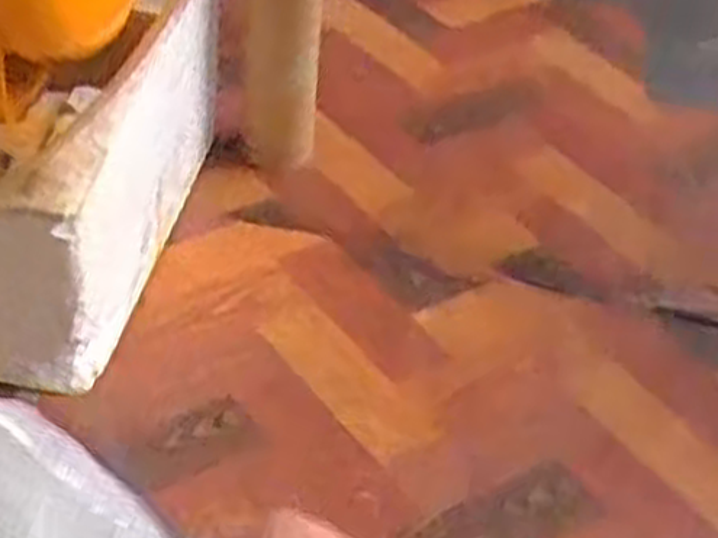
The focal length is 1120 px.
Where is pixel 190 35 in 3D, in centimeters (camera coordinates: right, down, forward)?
(-17.6, -24.2, 117.6)

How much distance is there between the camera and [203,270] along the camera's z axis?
119.1cm

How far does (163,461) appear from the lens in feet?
3.291

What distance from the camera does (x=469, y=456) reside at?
101.1cm

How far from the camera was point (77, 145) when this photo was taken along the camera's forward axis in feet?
3.037

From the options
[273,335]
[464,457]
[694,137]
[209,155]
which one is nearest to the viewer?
[464,457]

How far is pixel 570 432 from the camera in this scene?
1.057m

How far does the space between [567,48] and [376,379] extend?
0.670 meters

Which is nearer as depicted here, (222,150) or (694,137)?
(222,150)

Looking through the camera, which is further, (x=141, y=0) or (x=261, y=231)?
(x=261, y=231)

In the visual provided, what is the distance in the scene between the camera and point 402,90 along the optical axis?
1.480 m

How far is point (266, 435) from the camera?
3.367 ft

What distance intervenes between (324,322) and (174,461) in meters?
0.223

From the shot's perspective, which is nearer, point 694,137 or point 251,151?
point 251,151

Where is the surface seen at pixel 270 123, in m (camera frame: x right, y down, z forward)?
(-0.104, -0.169, 1.319)

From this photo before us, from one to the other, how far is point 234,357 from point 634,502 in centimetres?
40.4

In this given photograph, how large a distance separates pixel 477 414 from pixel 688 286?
0.348m

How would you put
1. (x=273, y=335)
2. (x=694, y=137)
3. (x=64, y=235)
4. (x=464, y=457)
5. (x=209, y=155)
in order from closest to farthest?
(x=64, y=235)
(x=464, y=457)
(x=273, y=335)
(x=209, y=155)
(x=694, y=137)

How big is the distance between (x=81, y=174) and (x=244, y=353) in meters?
0.281

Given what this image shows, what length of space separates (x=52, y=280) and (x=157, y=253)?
0.218 metres

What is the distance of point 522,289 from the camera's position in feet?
3.877

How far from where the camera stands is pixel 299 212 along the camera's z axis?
132.2 cm

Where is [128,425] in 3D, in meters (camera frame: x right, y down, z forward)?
(-0.213, 0.144, 1.018)
